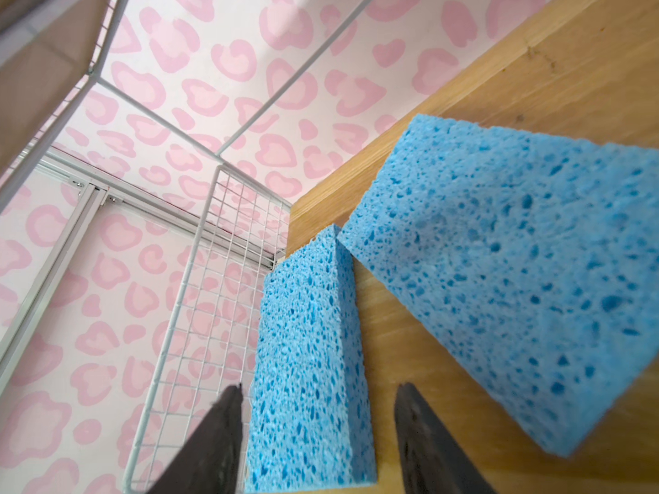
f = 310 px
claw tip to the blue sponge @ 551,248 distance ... 9 centimetres.
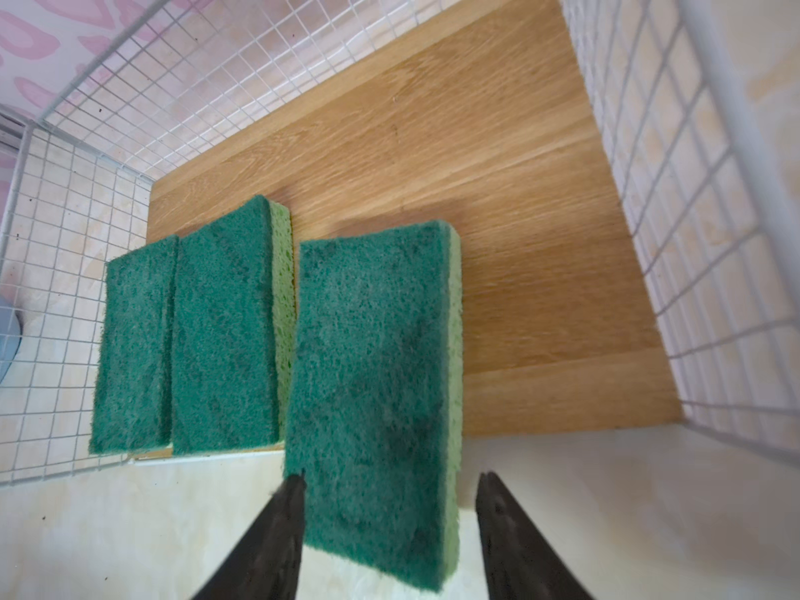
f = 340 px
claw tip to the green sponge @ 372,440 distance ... 3 centimetres.
